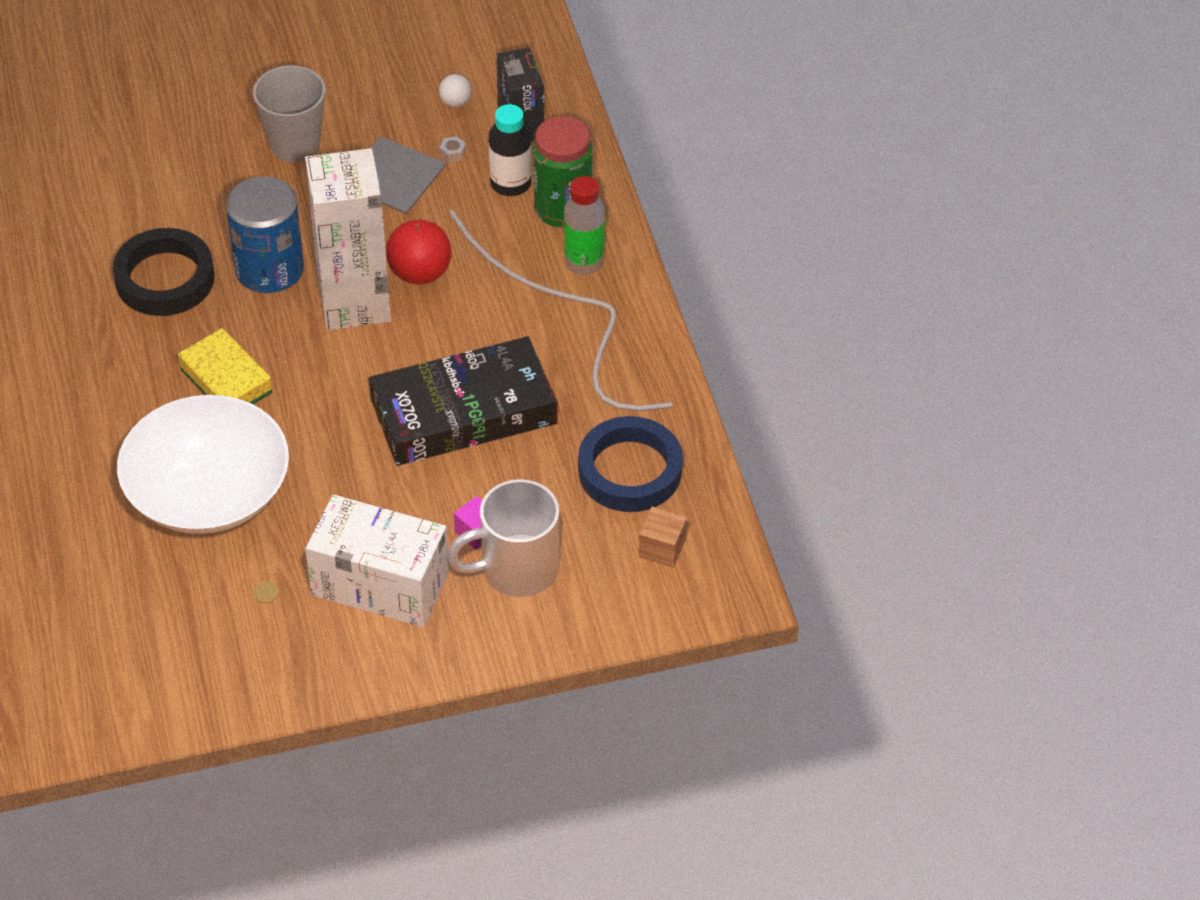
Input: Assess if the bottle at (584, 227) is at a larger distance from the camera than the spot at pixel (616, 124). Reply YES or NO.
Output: NO.
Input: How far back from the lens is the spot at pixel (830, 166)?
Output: Roughly 422 cm.
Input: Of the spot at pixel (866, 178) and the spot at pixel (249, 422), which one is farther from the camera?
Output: The spot at pixel (866, 178).
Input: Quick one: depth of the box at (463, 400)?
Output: Roughly 283 cm.
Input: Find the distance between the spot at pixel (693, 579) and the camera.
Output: Roughly 274 cm.
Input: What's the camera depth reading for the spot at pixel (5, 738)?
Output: Roughly 262 cm.
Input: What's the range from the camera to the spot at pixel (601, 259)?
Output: Roughly 299 cm.
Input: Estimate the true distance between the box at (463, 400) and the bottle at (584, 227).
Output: Roughly 24 cm.
